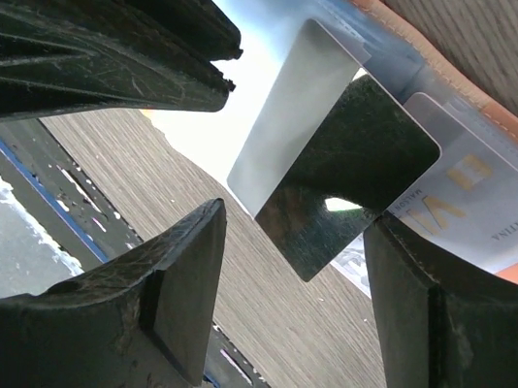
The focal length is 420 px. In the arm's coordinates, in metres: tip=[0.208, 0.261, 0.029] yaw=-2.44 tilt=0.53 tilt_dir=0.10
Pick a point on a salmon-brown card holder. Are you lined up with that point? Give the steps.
Salmon-brown card holder: at (501, 203)
Going straight down, the gripper lands at: (293, 211)
Error right in the image ≈ 0.064 m
Error up in the image ≈ 0.020 m
Image right, in the arm's axes = (cos(yaw), sin(yaw)) = (cos(-2.44), sin(-2.44)) = (-0.764, -0.645)
Image up, in the arm's axes = (-sin(yaw), cos(yaw)) = (0.645, -0.764)
Move = error right · image right + error up · image up = 0.064 · (-0.764, -0.645) + 0.020 · (0.645, -0.764) = (-0.036, -0.057) m
Goal = tip + move = (0.208, 0.261) + (-0.036, -0.057) = (0.172, 0.204) m
Distance to move = √((-0.036)² + (-0.057)²) = 0.067 m
Lined up (within 0.02 m)? 0.067 ≥ 0.02, so no
